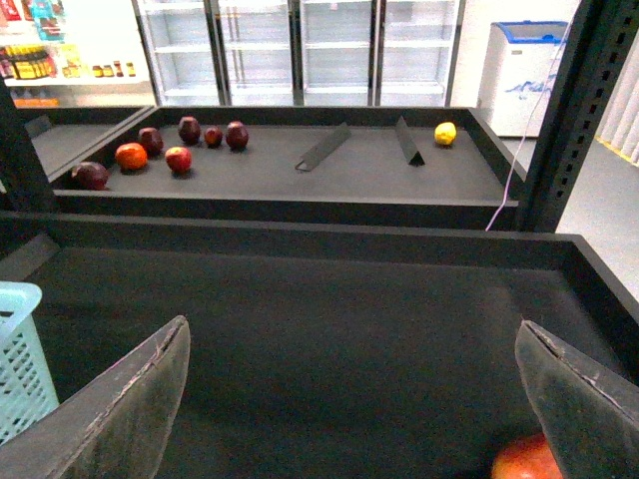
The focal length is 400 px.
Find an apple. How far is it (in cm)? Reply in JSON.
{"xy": [178, 155], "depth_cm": 107.5}
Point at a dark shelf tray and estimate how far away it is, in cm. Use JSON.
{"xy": [353, 354], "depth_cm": 59.1}
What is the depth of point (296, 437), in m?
0.489
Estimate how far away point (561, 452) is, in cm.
8.4
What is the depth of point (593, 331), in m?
0.623
